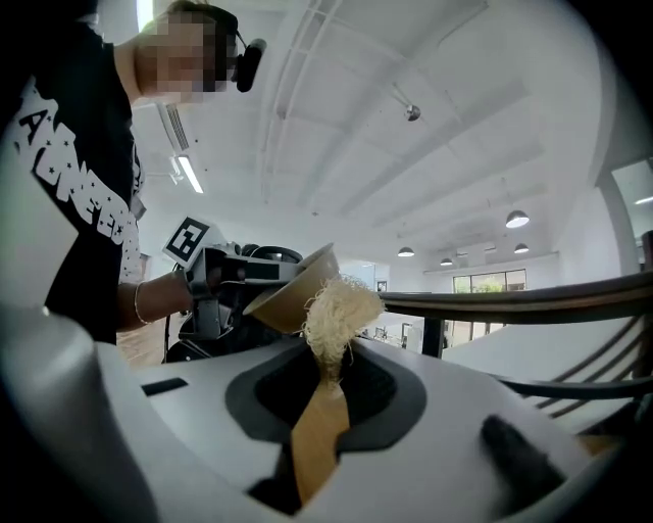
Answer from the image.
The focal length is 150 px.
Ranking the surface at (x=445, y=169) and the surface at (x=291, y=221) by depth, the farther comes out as the surface at (x=291, y=221).
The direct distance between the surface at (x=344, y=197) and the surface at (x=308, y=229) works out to 1.50 meters.
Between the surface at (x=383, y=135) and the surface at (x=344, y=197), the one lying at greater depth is the surface at (x=344, y=197).
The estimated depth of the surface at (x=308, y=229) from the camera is 4.87 meters.
